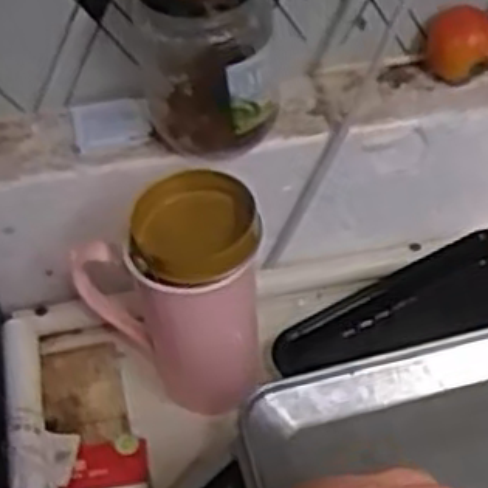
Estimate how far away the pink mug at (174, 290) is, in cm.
64.9
